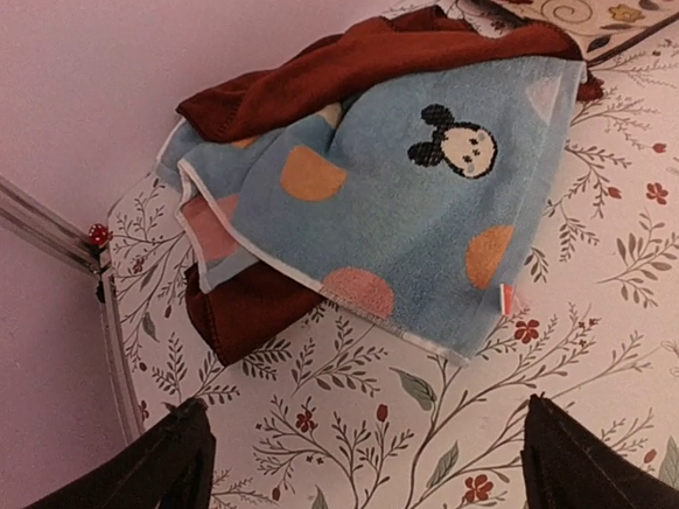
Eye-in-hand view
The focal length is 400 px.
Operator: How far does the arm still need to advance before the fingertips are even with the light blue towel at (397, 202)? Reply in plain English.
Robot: Something like 162 mm.
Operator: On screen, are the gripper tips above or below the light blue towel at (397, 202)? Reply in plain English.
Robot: In the picture, the gripper tips are below the light blue towel at (397, 202).
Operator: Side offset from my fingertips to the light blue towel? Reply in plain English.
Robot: Probably 18 mm right.
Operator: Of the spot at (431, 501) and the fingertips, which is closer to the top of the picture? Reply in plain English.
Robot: The fingertips are closer to the top edge than the spot at (431, 501).
